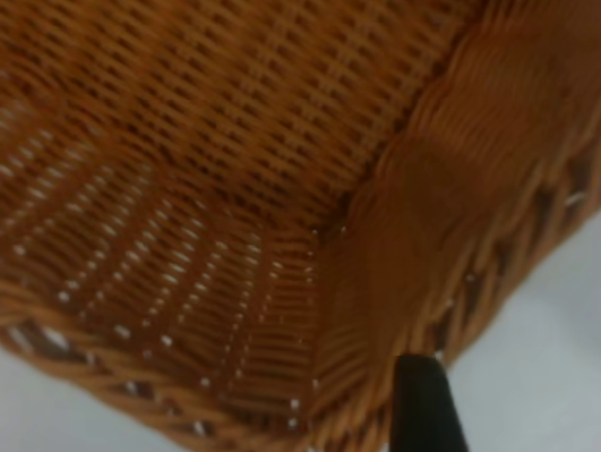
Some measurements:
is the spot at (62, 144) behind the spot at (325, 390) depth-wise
yes

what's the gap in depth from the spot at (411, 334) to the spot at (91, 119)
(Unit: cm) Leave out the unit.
7.4

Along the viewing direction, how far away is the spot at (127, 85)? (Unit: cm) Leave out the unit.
23.6

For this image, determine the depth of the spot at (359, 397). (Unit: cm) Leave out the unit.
16.5

